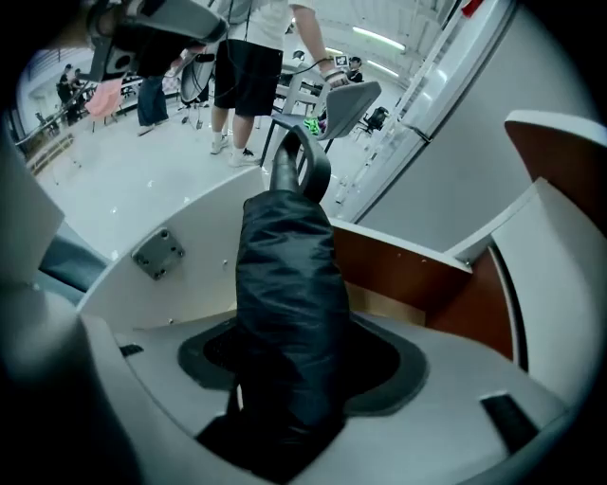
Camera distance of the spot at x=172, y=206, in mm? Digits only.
721
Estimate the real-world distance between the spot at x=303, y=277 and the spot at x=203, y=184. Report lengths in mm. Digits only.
1138
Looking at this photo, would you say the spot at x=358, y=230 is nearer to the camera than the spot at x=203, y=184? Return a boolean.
true
